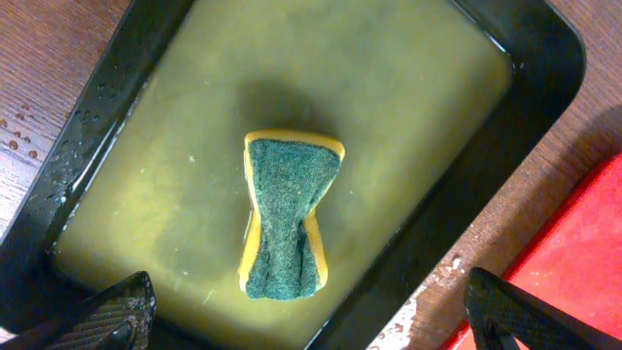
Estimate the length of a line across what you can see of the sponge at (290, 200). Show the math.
Real span ≈ 9.6 cm
Edge pixels: (283, 300), (296, 131)
Apparent span = sqrt((296 - 283)^2 + (300 - 131)^2) = 169 px
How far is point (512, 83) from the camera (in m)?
0.188
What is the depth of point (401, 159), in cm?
19.6
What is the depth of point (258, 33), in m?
0.167
